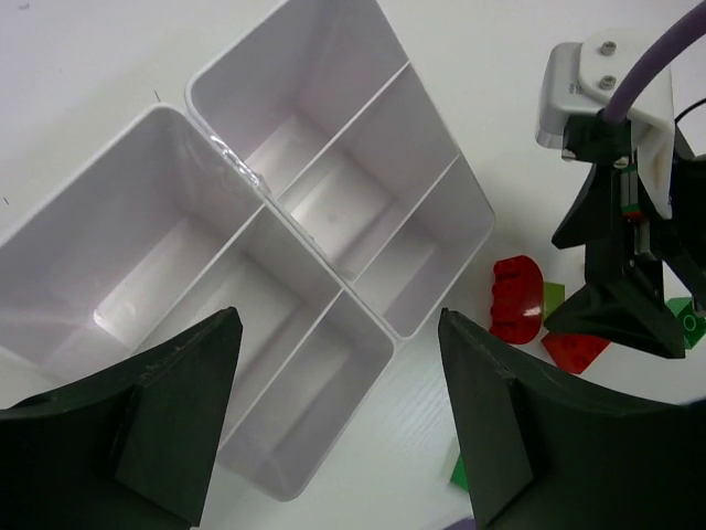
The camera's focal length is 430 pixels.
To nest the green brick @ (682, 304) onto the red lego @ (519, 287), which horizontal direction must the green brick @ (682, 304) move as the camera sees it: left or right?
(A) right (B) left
B

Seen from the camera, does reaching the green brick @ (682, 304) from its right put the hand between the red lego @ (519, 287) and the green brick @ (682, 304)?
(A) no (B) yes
A

